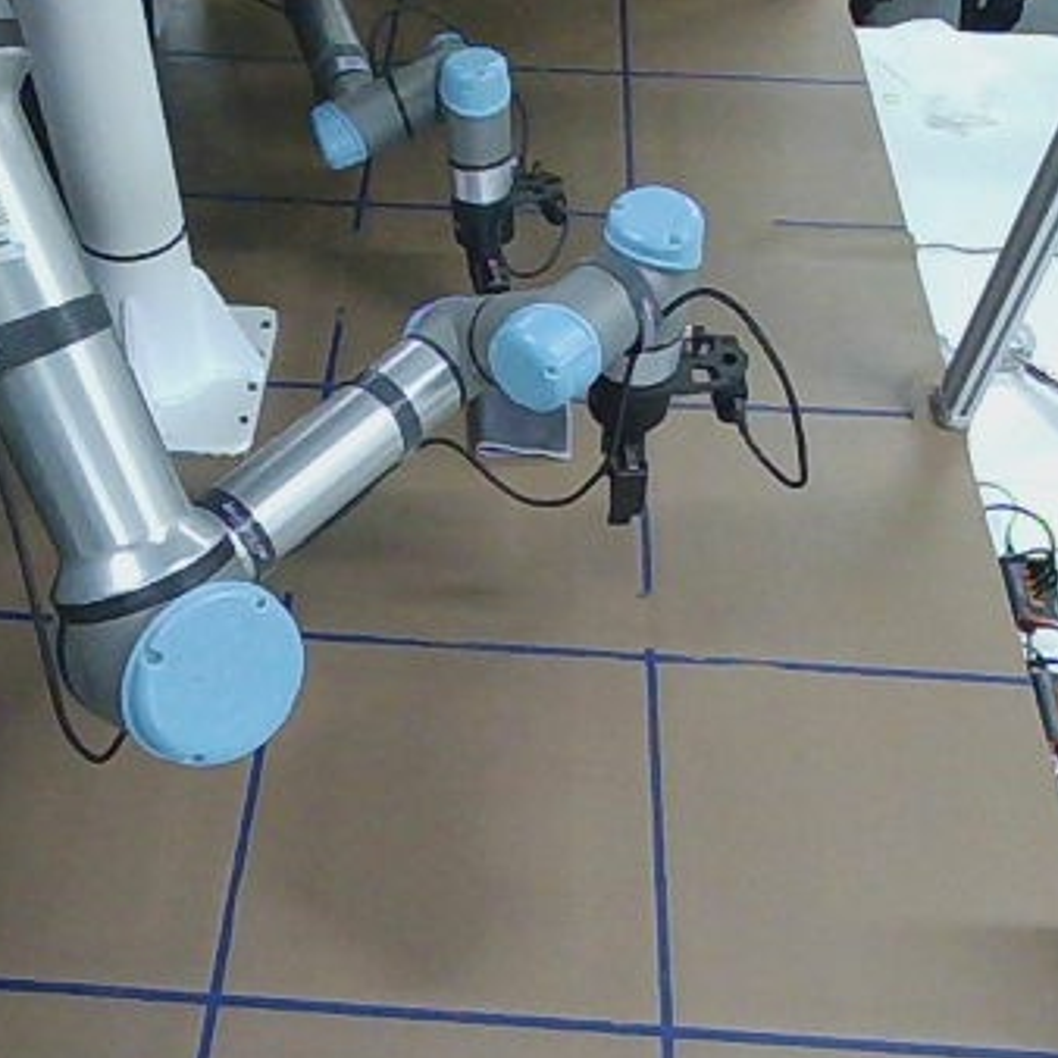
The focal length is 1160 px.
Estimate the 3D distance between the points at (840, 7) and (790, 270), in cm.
79.8
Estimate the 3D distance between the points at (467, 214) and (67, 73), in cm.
48.2
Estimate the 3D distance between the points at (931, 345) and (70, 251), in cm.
124.3
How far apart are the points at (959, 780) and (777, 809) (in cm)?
18.8
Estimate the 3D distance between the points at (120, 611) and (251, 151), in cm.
135.8
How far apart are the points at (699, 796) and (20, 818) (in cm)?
66.6
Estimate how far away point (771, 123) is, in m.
1.853
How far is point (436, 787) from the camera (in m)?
1.148
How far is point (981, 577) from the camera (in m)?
1.302
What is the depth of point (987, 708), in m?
1.198
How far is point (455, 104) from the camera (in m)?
1.294
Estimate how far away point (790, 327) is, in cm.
156.3
